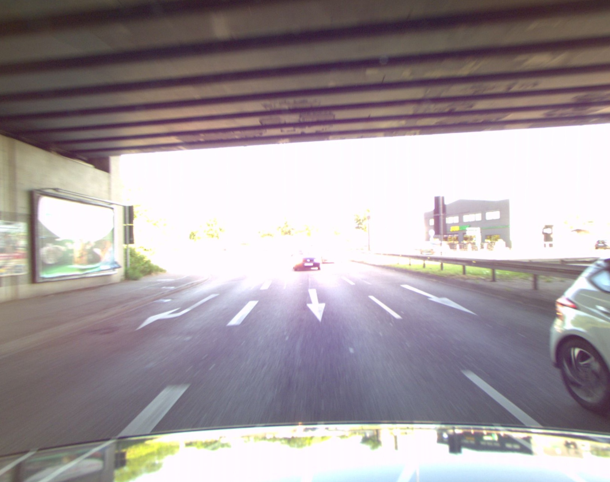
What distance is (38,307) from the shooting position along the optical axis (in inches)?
374

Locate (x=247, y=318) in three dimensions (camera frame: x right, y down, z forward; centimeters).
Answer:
(-130, 183, 811)

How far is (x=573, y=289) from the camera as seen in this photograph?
3123mm

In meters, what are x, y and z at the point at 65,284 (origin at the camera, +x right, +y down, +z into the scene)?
(-7.82, 1.46, 11.72)

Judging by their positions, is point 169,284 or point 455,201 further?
point 455,201

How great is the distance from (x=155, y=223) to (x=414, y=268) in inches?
2057

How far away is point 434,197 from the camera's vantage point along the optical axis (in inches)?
617

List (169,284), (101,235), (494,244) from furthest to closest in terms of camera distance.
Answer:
(494,244) > (169,284) > (101,235)

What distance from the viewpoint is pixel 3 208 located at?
31.9 ft

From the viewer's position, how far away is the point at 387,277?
15.7 m

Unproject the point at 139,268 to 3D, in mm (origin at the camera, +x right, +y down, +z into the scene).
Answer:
(-7831, 1331, 16868)

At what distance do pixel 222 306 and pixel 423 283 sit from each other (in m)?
7.52

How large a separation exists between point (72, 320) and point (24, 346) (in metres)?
1.98

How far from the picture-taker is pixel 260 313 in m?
8.49

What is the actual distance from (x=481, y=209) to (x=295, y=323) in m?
51.7

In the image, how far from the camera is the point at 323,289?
12342mm

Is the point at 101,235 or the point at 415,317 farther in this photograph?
the point at 101,235

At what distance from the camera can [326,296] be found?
10.7 m

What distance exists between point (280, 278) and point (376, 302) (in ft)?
27.4

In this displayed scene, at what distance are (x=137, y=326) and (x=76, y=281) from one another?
5.76 m

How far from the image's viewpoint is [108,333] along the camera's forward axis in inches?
287

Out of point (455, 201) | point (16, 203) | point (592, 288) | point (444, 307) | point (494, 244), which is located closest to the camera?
point (592, 288)
